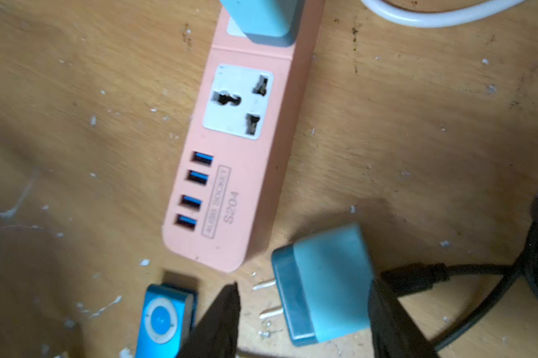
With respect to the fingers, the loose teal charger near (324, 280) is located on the right.
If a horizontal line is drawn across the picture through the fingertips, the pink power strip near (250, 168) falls above it.
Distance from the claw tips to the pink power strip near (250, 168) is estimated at 61 mm.
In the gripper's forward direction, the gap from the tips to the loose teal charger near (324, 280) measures 22 mm.
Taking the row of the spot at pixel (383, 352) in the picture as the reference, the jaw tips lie above it.
